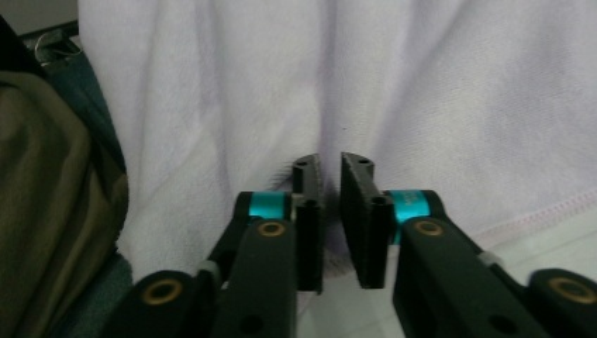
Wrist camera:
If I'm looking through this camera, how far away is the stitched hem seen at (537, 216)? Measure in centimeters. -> That's 14.5 centimeters.
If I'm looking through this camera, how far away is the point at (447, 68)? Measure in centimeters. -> That's 15.5 centimeters.
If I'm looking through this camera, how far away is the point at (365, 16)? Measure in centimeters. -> That's 15.9 centimeters.
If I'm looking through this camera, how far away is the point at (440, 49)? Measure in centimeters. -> That's 16.1 centimeters.
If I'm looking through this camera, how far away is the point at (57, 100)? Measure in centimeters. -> That's 27.7 centimeters.
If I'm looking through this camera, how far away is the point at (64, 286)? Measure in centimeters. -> That's 20.1 centimeters.
